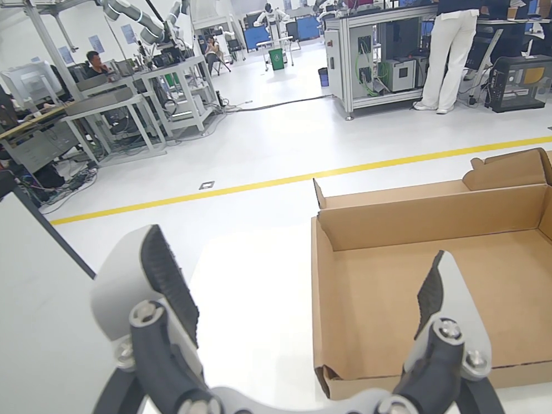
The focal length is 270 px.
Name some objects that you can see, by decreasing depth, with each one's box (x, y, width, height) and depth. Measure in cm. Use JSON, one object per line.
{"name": "black office chair", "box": [227, 39, 19, 23], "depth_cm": 585.6}
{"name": "green bin", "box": [269, 48, 16, 22], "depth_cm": 549.7}
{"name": "metal workbench", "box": [64, 88, 102, 78], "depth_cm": 321.5}
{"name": "computer monitor", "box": [0, 61, 64, 47], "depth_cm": 279.3}
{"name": "metal workbench", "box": [325, 4, 112, 116], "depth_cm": 272.4}

